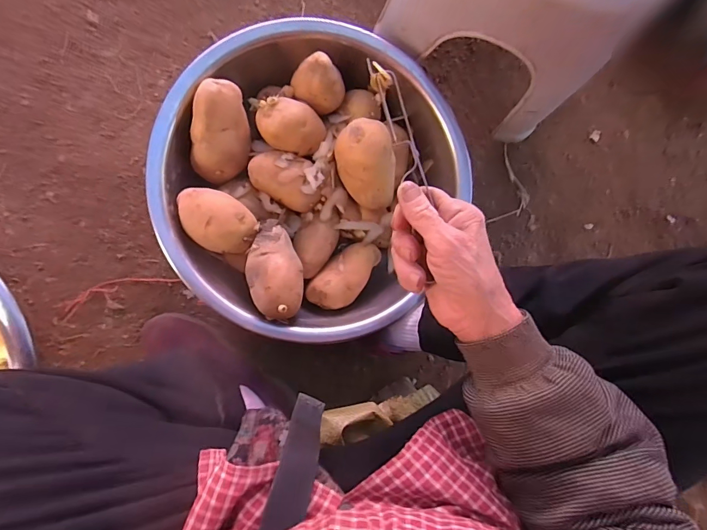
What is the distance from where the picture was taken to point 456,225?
11.97 inches

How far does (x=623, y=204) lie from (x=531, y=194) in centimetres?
17.6

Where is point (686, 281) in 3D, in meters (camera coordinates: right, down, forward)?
(0.251, 0.013, 0.300)

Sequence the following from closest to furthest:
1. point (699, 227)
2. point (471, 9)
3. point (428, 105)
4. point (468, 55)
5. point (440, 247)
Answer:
point (440, 247), point (471, 9), point (428, 105), point (468, 55), point (699, 227)

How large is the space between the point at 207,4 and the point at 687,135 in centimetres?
82.7

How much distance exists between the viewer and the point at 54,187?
0.563 meters

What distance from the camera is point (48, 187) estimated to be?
1.845 ft

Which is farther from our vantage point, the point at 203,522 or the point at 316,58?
the point at 316,58

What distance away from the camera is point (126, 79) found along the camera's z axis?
22.28 inches

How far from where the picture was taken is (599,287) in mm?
359

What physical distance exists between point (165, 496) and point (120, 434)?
61mm

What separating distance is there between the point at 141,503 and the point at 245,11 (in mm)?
624

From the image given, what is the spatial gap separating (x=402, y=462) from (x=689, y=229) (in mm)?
729

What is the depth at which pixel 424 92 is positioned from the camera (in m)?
0.512

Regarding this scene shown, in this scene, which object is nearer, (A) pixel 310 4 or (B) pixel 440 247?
(B) pixel 440 247

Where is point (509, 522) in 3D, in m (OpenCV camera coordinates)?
(0.119, 0.197, 0.304)

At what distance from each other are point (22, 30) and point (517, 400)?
0.764 metres

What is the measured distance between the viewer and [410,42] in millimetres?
505

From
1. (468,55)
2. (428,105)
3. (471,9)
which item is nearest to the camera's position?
(471,9)

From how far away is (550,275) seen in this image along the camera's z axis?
0.407m

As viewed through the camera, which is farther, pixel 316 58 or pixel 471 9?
pixel 316 58

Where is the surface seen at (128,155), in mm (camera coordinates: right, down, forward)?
(-319, -155, 562)

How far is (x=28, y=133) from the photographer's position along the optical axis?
0.554 m
